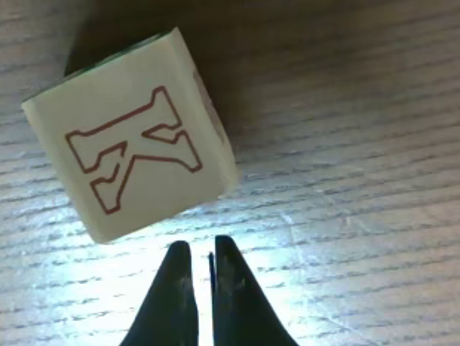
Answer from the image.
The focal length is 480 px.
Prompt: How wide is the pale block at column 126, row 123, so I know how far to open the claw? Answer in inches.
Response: 1.2 in

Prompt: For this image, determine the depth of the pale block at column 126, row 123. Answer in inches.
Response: 3.5 in

